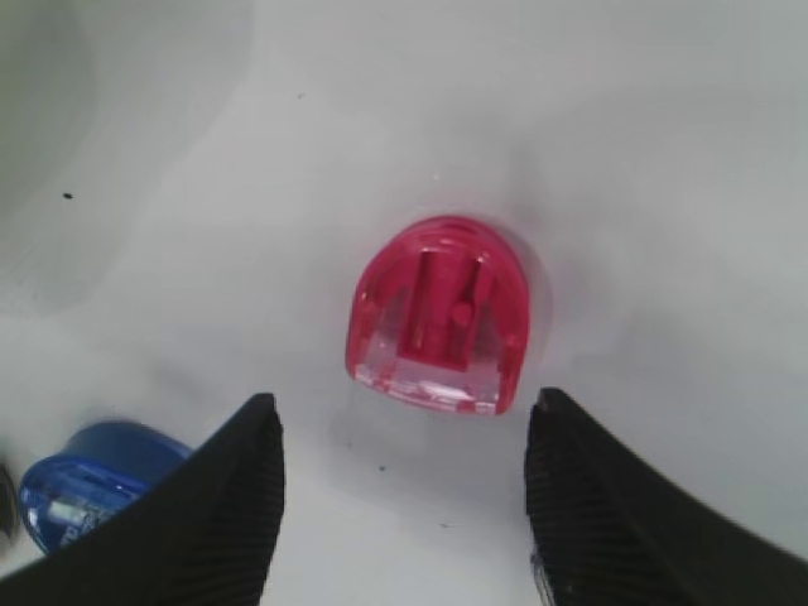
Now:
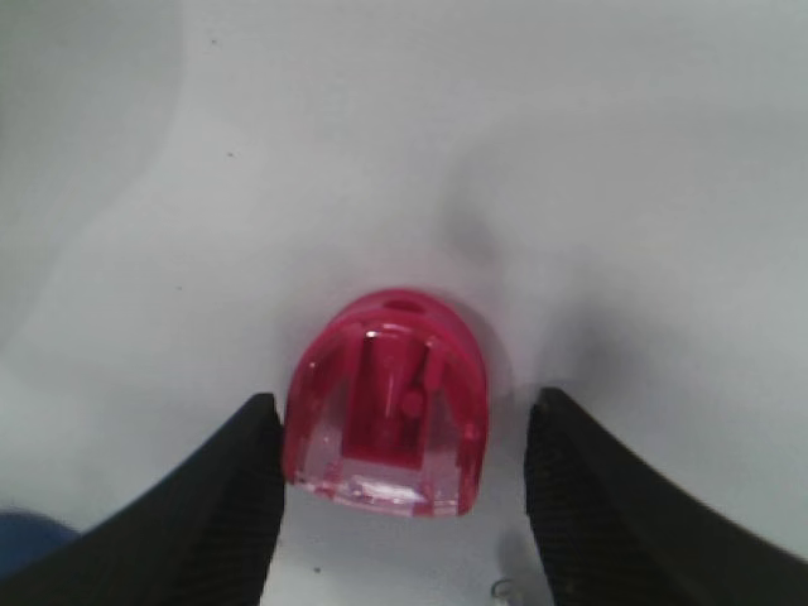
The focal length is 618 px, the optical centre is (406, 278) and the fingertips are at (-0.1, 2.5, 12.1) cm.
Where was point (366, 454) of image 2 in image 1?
[418, 356]
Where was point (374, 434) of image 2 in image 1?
[426, 339]
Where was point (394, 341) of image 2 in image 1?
[449, 256]
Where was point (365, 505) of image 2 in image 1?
[415, 400]
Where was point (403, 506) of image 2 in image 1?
[449, 403]
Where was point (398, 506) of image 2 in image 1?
[444, 403]
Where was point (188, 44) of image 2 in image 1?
out of view
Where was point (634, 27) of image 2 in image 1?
out of view
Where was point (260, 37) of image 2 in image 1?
out of view
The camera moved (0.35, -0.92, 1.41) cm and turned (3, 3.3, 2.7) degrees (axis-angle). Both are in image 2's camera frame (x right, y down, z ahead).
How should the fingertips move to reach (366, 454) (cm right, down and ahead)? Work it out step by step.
In image 1: (418, 356)
Lens distortion: small
Without the rotation = (418, 356) rotated by (-3, -3.3, -2.7) degrees = (387, 389)
Shift in y = 389 - 454 = -65 px
Pixels from centre = 389 - 278 = 111 px
Depth = (focal length * move down - pixels from centre * move ahead) / shift = (618 * (-0.92) - 111 * 1.41) / (-65) = (-568.56 - 156.51) / (-65) = -725.07 / (-65) = 11.2 cm
Right of the camera = (x - centre x) * depth / focal length = (366 - 406) * 11.2 / 618 = -0.7 cm
Down from the camera = (y - centre y) * depth / focal length = (454 - 278) * 11.2 / 618 = 3.2 cm
Offset = (right, down, depth) - fingertips = (-0.7, 3.2, 11.2) - (-0.1, 2.5, 12.1) = (-0.6, 0.7, -0.9) cm
Between the fingers? yes
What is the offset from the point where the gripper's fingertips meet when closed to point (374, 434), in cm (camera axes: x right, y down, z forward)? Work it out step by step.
In image 1: (426, 339)
Lens distortion: small
Without the rotation = (426, 339) rotated by (-3, -3.3, -2.7) degrees = (394, 372)
Shift in y = 372 - 434 = -62 px
Pixels from centre = 372 - 278 = 94 px
Depth = (focal length * move down - pixels from centre * move ahead) / shift = (618 * (-0.92) - 94 * 1.41) / (-62) = (-568.56 - 132.54) / (-62) = -701.1 / (-62) = 11.3 cm
Right of the camera = (x - centre x) * depth / focal length = (374 - 406) * 11.3 / 618 = -0.6 cm
Down from the camera = (y - centre y) * depth / focal length = (434 - 278) * 11.3 / 618 = 2.9 cm
Offset = (right, down, depth) - fingertips = (-0.6, 2.9, 11.3) - (-0.1, 2.5, 12.1) = (-0.5, 0.4, -0.8) cm
Between the fingers? yes
